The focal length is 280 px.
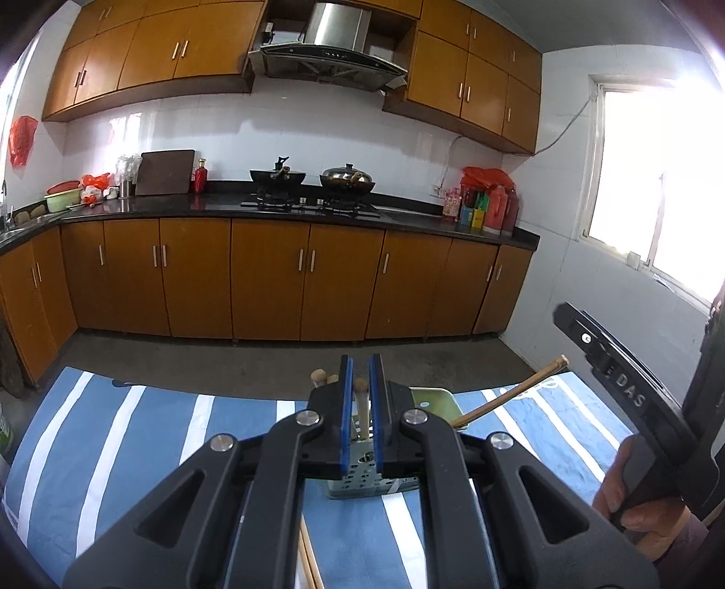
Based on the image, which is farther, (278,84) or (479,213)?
(479,213)

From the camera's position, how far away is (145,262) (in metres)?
1.086

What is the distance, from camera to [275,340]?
158.2 cm

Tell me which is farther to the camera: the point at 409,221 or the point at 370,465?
the point at 409,221

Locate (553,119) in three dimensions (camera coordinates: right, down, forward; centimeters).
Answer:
(140.9, -129.1, 136.7)

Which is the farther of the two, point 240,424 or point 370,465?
point 240,424

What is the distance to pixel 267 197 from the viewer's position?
139.1 cm

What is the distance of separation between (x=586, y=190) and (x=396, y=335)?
5.277 ft

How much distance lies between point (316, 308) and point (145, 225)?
3.322 ft

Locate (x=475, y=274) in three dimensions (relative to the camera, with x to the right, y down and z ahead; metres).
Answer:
(0.720, -0.135, 1.657)

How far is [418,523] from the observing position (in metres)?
0.251

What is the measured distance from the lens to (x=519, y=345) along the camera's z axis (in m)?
1.837

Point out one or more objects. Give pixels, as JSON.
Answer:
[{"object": "chopstick", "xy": [361, 410]}]

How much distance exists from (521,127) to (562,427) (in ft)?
6.517

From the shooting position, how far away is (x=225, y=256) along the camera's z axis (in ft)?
3.984

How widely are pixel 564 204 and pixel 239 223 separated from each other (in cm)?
196.7

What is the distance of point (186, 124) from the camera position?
4.214ft

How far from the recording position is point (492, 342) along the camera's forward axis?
197.8cm
